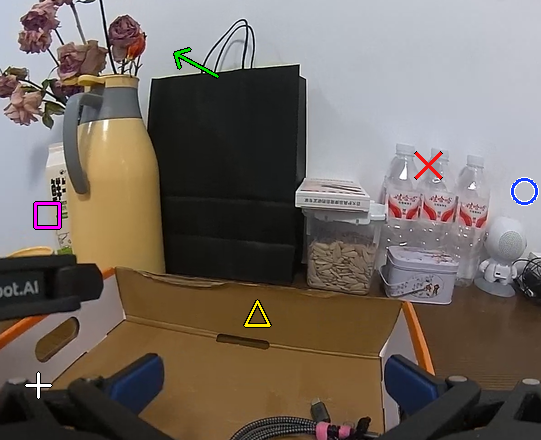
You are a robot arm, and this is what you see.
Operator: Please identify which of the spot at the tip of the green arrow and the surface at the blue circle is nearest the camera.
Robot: Going with the surface at the blue circle.
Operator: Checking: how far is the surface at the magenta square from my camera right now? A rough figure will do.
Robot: The camera is 73 cm from the surface at the magenta square.
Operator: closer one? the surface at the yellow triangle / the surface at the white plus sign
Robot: I'd say the surface at the white plus sign.
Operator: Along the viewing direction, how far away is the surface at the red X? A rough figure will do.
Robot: The depth is 53 cm.
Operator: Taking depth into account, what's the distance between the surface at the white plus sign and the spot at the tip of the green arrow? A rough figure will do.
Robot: The distance is about 59 cm.
